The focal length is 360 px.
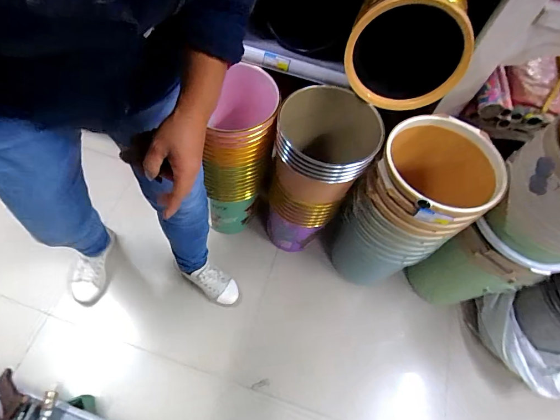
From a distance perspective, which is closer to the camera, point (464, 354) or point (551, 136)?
point (551, 136)

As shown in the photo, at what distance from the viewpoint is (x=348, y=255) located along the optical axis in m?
1.063

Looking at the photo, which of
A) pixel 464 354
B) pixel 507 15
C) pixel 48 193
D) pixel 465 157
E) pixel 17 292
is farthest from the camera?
pixel 464 354

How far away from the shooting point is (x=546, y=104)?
3.263 feet

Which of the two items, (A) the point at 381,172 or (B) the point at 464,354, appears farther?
(B) the point at 464,354

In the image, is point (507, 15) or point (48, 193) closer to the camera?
point (48, 193)

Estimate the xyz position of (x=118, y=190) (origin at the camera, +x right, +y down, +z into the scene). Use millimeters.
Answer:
(-600, -71, 1269)

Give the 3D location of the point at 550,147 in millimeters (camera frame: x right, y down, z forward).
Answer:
(525, -123, 746)

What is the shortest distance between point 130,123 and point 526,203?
813 millimetres

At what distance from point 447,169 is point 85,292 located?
1.084 metres

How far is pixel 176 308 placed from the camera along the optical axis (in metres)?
1.175

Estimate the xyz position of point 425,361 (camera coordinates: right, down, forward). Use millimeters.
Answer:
(475, 503, 1228)

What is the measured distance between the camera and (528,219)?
0.807m

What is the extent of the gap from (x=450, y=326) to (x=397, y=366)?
23.9 centimetres

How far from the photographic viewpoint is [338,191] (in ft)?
3.065

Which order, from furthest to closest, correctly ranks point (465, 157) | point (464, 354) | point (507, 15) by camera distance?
point (464, 354), point (465, 157), point (507, 15)

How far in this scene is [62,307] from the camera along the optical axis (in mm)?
1056

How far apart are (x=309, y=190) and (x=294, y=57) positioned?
35.8 centimetres

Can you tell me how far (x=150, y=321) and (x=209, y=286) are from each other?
0.816ft

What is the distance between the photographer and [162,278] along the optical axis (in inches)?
47.63

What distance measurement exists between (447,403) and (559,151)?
84.1 cm

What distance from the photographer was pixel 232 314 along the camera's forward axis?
1.185m

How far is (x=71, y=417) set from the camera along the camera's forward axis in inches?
30.85
